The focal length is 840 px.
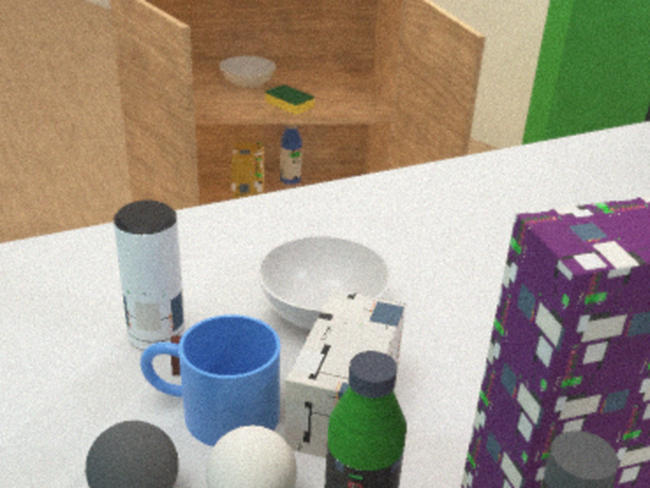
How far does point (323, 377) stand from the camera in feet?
2.101

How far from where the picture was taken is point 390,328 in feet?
2.284

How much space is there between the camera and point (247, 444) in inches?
23.24

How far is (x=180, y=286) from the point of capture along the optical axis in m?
0.757

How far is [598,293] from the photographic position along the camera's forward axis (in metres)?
0.400

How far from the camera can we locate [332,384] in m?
0.634

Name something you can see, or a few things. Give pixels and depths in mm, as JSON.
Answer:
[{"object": "bowl", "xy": [317, 273], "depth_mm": 868}, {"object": "mug", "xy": [222, 395], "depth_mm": 644}, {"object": "box", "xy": [330, 360], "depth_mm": 659}]

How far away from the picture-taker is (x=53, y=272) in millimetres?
877

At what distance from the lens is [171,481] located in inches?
23.71
